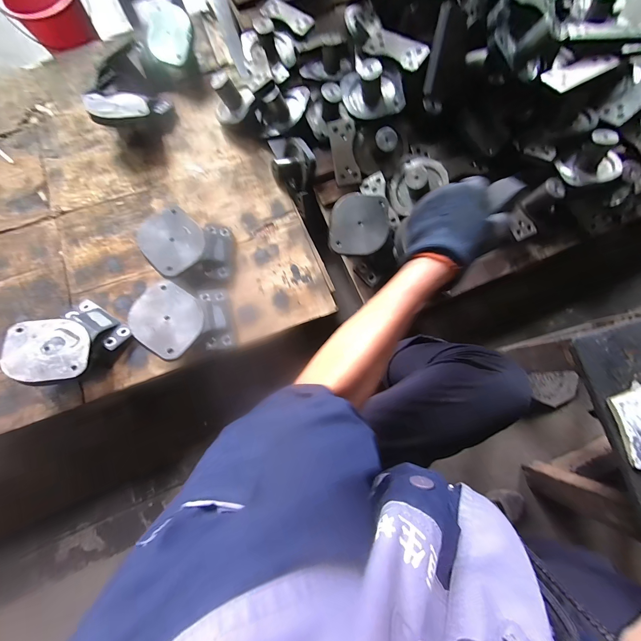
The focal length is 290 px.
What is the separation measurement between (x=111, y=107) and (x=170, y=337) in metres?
0.624

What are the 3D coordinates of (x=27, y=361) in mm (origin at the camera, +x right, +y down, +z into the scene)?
(-562, 78, 553)

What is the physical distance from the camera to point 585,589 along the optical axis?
36.5 cm

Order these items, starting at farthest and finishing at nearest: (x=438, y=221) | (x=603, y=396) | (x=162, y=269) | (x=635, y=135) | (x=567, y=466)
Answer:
(x=635, y=135)
(x=567, y=466)
(x=162, y=269)
(x=603, y=396)
(x=438, y=221)

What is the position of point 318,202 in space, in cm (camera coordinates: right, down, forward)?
(-0.6, -32.7, 79.7)

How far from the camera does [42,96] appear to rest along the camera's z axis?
0.841 m

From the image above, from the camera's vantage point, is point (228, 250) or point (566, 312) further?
point (566, 312)

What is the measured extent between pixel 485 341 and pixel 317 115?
826mm

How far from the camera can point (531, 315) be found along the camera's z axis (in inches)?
33.76

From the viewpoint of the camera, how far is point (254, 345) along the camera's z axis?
677 millimetres

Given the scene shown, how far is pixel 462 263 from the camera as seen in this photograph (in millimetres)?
273

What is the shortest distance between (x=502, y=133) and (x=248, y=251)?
0.721 m

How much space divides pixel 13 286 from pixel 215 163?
575mm

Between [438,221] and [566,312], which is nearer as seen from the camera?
[438,221]

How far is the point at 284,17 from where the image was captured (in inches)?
32.11

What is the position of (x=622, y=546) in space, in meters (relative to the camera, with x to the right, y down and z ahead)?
(0.691, 0.518, 0.660)

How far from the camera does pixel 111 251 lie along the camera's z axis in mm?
737

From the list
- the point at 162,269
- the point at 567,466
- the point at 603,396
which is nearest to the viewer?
the point at 603,396

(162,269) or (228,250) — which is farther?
(228,250)

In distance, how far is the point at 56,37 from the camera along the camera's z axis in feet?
2.876

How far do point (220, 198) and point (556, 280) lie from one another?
0.976 meters

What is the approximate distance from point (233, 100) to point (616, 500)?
4.094 feet

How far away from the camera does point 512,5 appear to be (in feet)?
2.001
